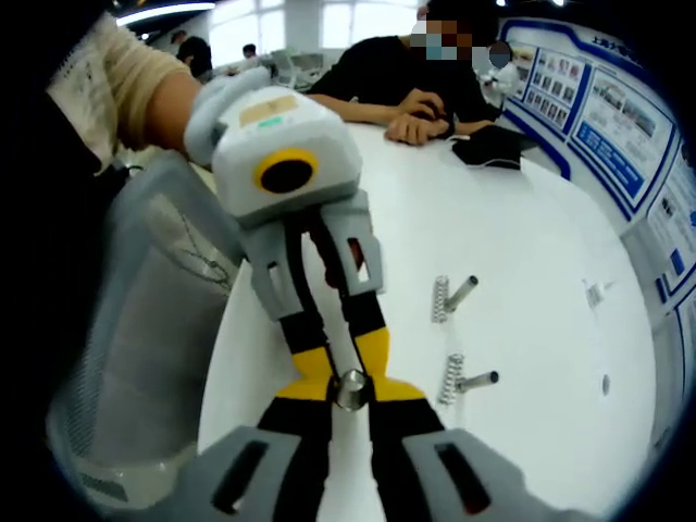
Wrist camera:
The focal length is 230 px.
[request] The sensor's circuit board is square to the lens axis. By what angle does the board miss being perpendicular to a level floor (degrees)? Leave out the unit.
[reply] 55
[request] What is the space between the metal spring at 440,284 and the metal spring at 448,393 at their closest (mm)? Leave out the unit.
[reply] 36
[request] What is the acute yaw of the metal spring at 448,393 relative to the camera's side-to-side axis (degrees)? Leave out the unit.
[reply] 69
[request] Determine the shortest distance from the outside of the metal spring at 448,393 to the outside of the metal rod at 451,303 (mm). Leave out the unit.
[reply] 48
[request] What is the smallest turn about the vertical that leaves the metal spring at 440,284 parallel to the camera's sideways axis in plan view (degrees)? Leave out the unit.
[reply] 76
